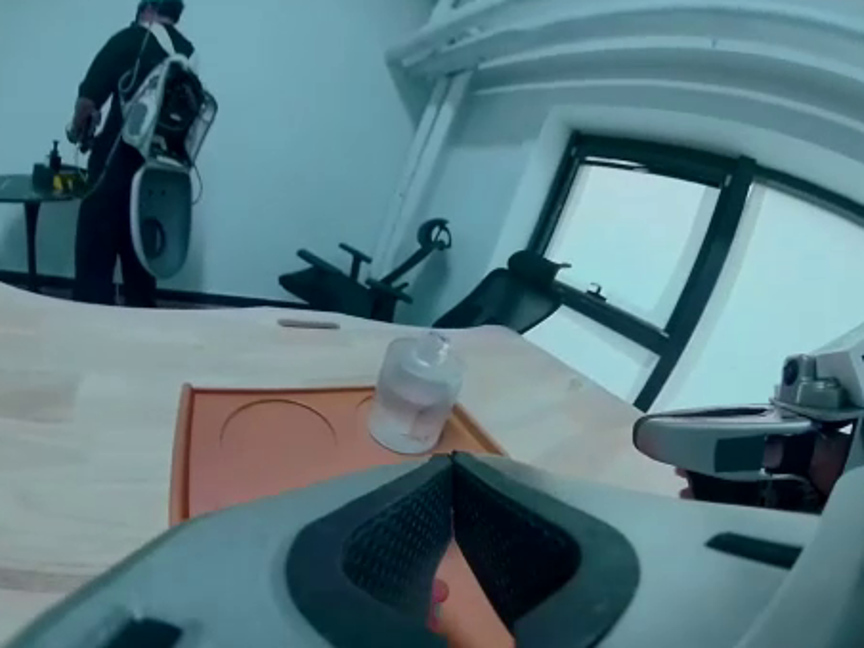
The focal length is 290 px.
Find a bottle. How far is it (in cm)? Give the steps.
Location: (421, 367)
Edges: (377, 381), (454, 403)
Size in pixels = sqrt((454 - 377)**2 + (403 - 381)**2) = 80 px
Real size ~ 5.9 cm
Distance from the camera = focal length * real size / size in pixels = 290 * 5.9 / 80 = 21.4 cm
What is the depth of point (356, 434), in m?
0.21
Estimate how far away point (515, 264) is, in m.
1.32
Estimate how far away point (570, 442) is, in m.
0.43
